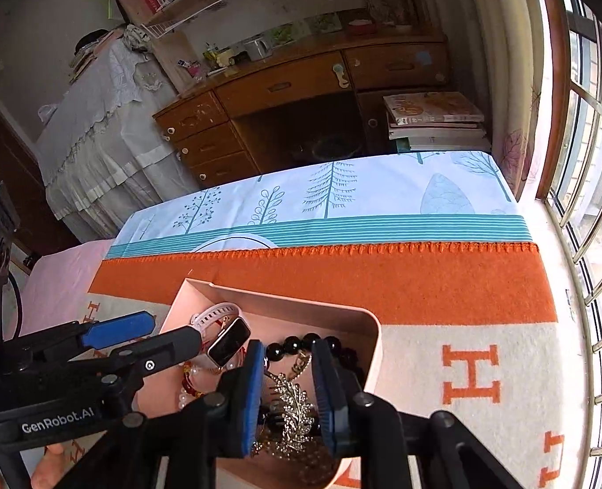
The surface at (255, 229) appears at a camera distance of 31.9 cm.
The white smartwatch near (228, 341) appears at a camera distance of 19.9 cm.
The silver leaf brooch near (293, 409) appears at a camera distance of 14.9 cm.
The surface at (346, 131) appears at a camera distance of 114.2 cm.
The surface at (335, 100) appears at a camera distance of 94.5 cm.
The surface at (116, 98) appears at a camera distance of 92.2 cm.
